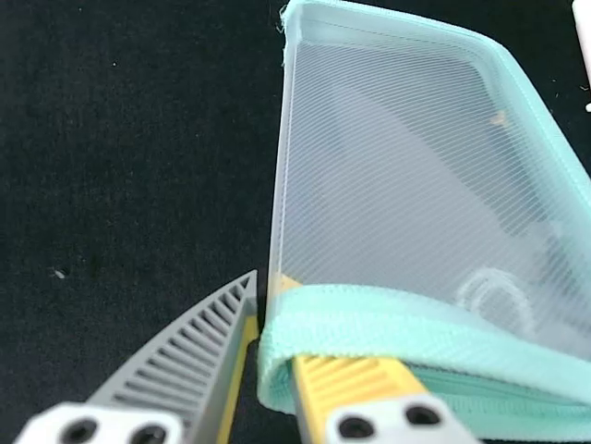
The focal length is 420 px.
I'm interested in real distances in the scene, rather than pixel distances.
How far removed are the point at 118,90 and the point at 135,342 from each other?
134 millimetres

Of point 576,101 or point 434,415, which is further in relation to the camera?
point 576,101

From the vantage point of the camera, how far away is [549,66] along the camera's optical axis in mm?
233

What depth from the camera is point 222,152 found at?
22.6cm

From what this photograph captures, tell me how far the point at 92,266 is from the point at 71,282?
14mm

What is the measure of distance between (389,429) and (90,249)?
19.7 cm

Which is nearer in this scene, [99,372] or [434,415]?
[434,415]

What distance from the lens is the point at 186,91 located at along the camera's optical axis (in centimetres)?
22.3

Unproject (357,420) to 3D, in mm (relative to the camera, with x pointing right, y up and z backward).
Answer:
(13, -36, -75)

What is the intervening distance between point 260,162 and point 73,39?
0.12 meters

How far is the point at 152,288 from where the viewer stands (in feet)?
0.74

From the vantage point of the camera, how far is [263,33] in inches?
8.76

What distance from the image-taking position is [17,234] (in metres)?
0.22

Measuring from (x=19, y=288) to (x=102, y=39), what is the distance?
0.14 meters

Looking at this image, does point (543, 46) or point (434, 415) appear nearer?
point (434, 415)

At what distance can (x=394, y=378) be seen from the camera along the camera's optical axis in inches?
3.38

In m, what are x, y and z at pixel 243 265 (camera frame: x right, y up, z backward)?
(-0.023, -0.027, -0.231)

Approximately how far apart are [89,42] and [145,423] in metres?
0.21

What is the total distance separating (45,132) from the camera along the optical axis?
8.68 inches

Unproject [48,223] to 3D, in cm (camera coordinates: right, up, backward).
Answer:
(-12.5, -0.4, -22.3)

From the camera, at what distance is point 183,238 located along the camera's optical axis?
0.23 meters
